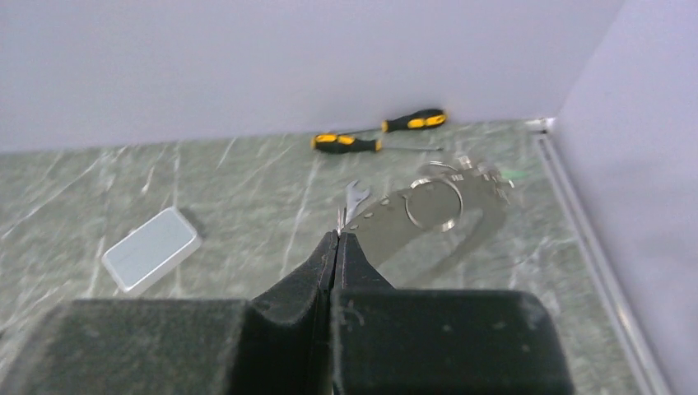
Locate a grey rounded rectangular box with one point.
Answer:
(152, 248)

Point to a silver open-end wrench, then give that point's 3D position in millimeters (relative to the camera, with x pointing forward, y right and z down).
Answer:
(354,194), at (514, -2, -2)

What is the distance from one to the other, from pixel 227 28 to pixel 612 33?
48.8 cm

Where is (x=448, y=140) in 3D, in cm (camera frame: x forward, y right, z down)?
(56.7, 14.7, -8.8)

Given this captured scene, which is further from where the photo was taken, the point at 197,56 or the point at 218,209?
the point at 218,209

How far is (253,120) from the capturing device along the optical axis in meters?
0.560

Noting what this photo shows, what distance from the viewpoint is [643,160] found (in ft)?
1.387

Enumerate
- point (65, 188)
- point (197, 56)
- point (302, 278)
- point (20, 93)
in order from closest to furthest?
point (302, 278)
point (197, 56)
point (20, 93)
point (65, 188)

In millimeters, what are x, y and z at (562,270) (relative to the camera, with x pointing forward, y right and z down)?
(449, 262, 94)

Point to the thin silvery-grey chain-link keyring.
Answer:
(394, 216)

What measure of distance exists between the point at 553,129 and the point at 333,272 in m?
0.609

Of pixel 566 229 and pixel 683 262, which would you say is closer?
pixel 683 262

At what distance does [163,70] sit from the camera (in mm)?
473

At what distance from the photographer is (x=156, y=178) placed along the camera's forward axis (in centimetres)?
54.1

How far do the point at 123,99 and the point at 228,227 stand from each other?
9.46 inches

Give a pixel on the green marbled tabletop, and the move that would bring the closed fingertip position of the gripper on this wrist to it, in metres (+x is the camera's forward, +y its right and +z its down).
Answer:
(247, 197), offset (0.369, -0.151, -0.016)

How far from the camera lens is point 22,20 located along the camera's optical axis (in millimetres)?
406

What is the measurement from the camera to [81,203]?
51.9 centimetres

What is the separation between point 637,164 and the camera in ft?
1.418

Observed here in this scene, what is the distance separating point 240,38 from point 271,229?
248mm

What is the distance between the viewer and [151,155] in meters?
0.567
